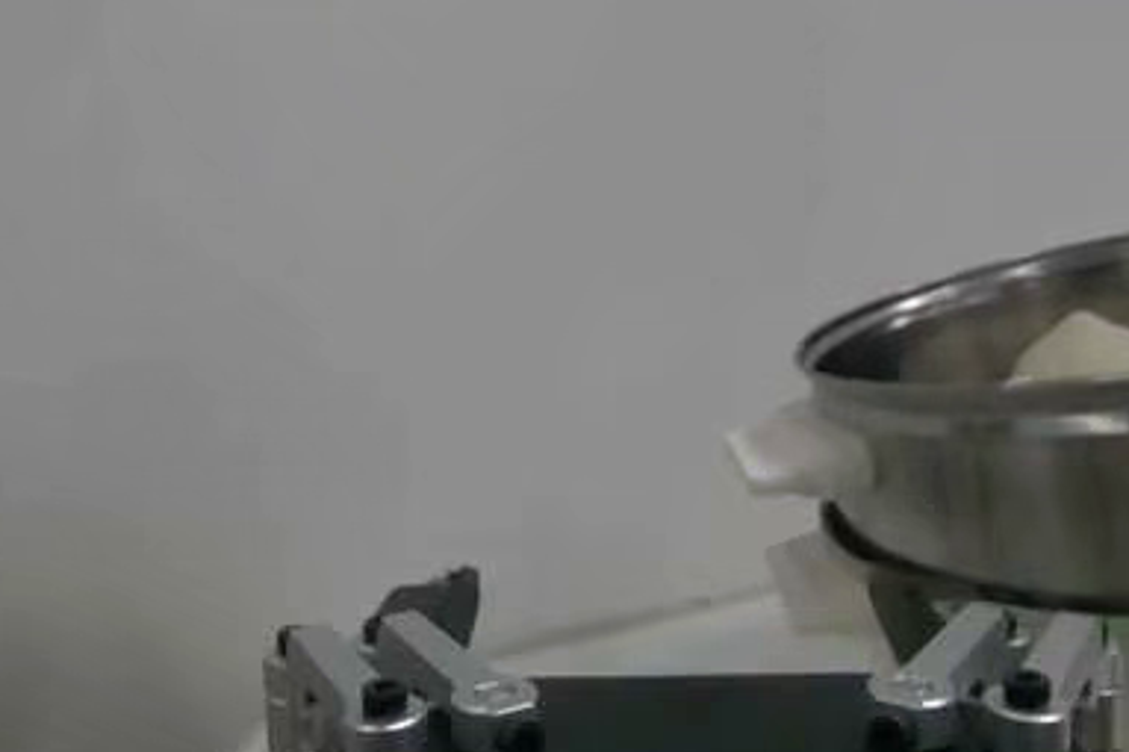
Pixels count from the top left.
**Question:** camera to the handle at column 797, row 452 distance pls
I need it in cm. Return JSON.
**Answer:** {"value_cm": 36.6}

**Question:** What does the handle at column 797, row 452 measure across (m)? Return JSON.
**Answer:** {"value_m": 0.044}

